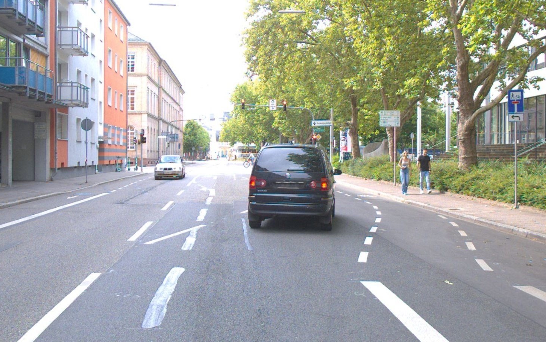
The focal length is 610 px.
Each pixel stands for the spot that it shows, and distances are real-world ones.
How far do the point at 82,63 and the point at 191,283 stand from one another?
3190 cm

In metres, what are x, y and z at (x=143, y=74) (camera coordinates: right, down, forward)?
(-14.90, -10.55, 69.37)

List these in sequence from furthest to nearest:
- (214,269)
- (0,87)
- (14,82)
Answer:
(14,82) → (0,87) → (214,269)

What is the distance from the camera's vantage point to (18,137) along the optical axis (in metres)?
30.2

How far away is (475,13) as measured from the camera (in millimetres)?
18799

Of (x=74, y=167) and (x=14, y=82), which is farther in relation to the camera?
(x=74, y=167)

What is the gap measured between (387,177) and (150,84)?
47.3 m

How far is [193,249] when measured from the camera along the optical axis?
985 cm

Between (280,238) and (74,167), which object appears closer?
(280,238)

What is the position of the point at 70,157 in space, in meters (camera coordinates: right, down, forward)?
(-11.38, -0.73, 33.81)

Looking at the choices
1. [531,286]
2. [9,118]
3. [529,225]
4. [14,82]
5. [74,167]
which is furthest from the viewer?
[74,167]

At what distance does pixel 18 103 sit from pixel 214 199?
1092 cm

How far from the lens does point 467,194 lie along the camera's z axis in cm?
2166

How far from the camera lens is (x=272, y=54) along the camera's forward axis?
39.4 metres

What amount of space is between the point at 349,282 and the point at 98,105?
3645cm

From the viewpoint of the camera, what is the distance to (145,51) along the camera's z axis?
228 ft

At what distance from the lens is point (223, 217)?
14808 millimetres

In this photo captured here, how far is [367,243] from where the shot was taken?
10.8m

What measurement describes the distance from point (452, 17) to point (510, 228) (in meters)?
11.7

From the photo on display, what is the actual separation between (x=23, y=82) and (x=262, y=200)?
573 inches

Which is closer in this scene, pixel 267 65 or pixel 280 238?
pixel 280 238

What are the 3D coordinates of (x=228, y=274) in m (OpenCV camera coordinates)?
(-0.58, 1.27, 7.88)

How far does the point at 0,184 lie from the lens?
2457 centimetres
